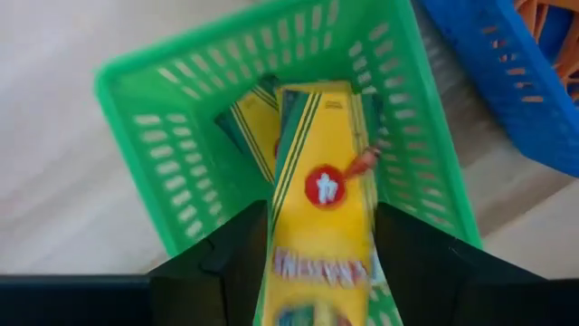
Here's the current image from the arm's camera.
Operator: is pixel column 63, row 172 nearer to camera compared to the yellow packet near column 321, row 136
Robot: no
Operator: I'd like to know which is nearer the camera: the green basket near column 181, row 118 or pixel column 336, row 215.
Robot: From the camera's viewpoint, the closer of the green basket near column 181, row 118 and pixel column 336, row 215 is pixel column 336, row 215.
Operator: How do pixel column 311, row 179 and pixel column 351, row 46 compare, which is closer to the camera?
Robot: In the depth comparison of pixel column 311, row 179 and pixel column 351, row 46, the closer one is pixel column 311, row 179.
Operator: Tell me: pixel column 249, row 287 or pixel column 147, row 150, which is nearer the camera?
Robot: Depth-wise, of pixel column 249, row 287 and pixel column 147, row 150, the nearer is pixel column 249, row 287.
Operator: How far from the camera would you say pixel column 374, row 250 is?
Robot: The depth of pixel column 374, row 250 is 96 mm.
